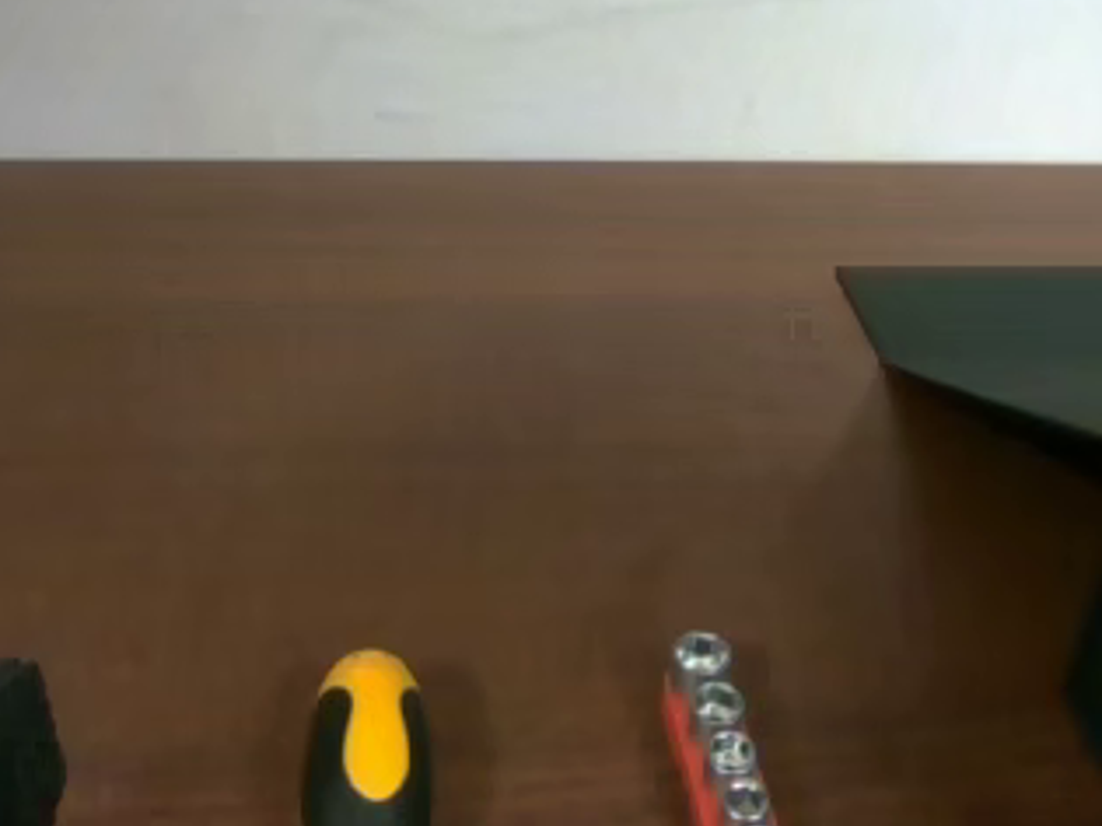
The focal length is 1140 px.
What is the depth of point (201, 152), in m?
0.599
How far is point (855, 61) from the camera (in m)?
0.610
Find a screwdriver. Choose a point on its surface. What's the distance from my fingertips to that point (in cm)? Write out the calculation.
Where the fingertips would meet: at (590, 713), depth ≈ 9.5 cm
Screwdriver: at (369, 775), depth ≈ 25.0 cm
Forward = object depth − fingertip depth = 25.0 − 9.5 = 15.5 cm
Right of the fingertips ≈ -5.0 cm
Down from the fingertips ≈ 6.9 cm
Total distance = √(forward² + right² + down²) = √(15.5² + (-5.0)² + 6.9²) = 17.7 cm
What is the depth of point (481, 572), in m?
0.348
